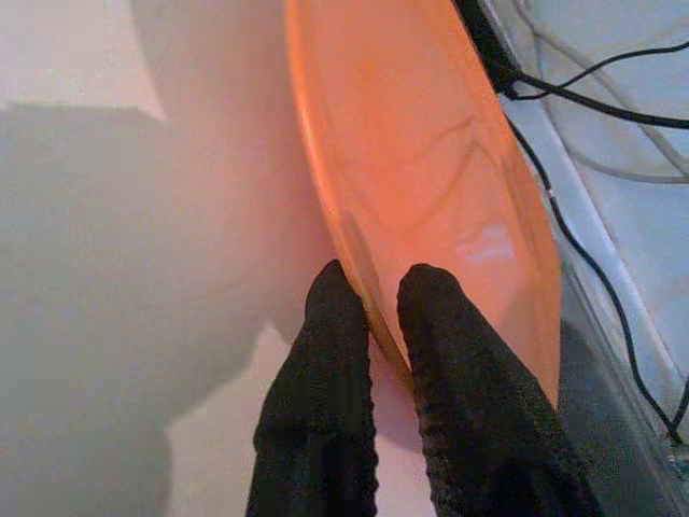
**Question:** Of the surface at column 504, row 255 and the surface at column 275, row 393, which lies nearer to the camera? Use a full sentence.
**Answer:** Out of the surface at column 504, row 255 and the surface at column 275, row 393, closest to the camera is the surface at column 275, row 393.

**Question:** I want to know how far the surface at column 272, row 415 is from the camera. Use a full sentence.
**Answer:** Measured from the camera, the surface at column 272, row 415 is 64 mm away.

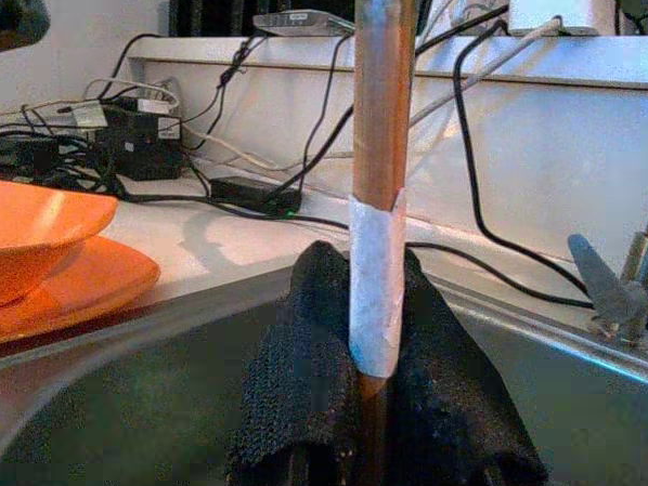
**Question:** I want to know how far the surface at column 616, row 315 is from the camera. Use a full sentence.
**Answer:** Measured from the camera, the surface at column 616, row 315 is 333 mm away.

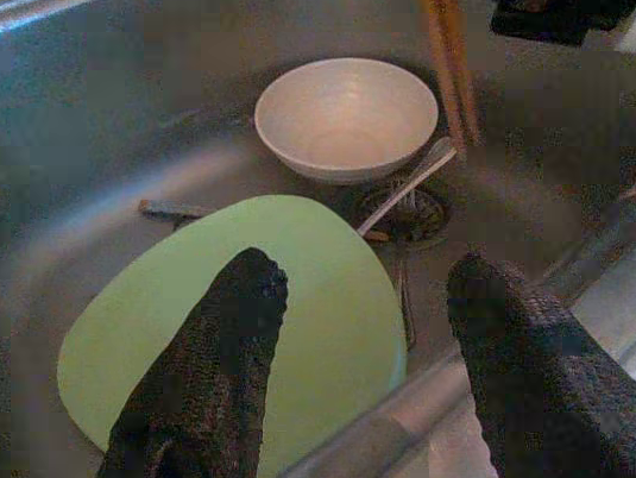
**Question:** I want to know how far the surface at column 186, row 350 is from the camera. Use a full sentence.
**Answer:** Measured from the camera, the surface at column 186, row 350 is 70 mm away.

